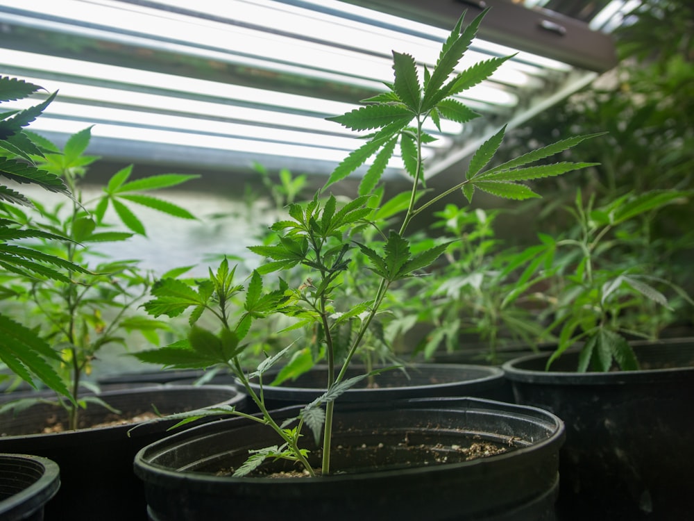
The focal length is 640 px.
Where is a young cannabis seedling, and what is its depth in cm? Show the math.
Location: (341, 224)
Opposite edges: (243, 471), (483, 12)
Span in the image = √((483 − 243)² + (471 − 12)²) = 518 px
Real span ≈ 34.3 cm
Depth = focal length × real span ÷ span in the image = 640 × 34.3 ÷ 518 = 42.4 cm
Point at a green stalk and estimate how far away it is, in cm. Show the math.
Location: (267, 416)
Opposite edges: (230, 365), (313, 476)
Span in the image = √((313 − 230)² + (476 − 365)²) = 139 px
Real span ≈ 8.8 cm
Depth = focal length × real span ÷ span in the image = 640 × 8.8 ÷ 139 = 40.5 cm
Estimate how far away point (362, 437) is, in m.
0.518
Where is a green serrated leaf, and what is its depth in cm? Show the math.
Location: (534, 172)
Opposite edges: (475, 179), (595, 164)
Span in the image = √((595 − 475)² + (179 − 164)²) = 121 px
Real span ≈ 8.1 cm
Depth = focal length × real span ÷ span in the image = 640 × 8.1 ÷ 121 = 42.8 cm
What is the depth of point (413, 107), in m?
0.430
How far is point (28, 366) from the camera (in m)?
0.417
